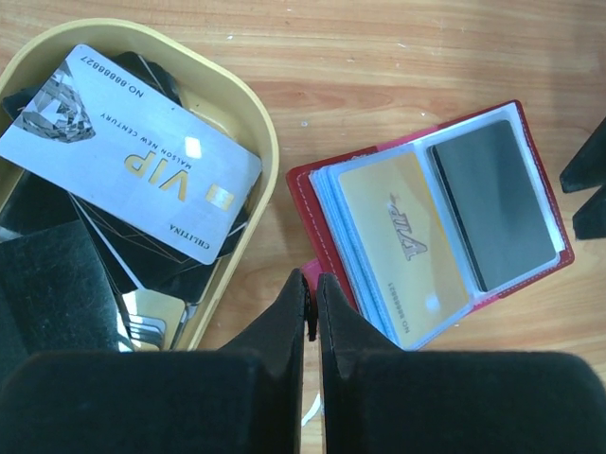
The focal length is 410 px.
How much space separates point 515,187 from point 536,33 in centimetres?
10.5

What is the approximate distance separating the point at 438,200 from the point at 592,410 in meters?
0.19

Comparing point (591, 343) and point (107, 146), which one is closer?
point (107, 146)

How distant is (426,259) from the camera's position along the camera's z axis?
20.8 centimetres

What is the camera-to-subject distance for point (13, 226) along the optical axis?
6.55 inches

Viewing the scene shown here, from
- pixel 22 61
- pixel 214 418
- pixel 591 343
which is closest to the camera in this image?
pixel 214 418

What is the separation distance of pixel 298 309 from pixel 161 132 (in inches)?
4.15

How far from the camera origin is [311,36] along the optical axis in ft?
0.71

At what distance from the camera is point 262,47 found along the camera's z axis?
0.692ft

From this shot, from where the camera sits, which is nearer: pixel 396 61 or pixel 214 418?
pixel 214 418

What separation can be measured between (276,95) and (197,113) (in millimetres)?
41

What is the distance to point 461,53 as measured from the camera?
0.24 metres

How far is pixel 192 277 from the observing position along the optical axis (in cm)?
17.9

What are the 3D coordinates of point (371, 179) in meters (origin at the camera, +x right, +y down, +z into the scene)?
(0.033, -0.023, 0.197)

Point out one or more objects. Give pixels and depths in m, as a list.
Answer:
- oval tray [267, 161]: 0.173 m
- credit cards [128, 151]: 0.163 m
- grey card [490, 203]: 0.221 m
- gold card [402, 246]: 0.204 m

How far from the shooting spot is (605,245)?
0.25m

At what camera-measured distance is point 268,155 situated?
0.17 m

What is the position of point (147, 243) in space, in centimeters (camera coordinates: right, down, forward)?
(-6.1, 0.7, 16.3)
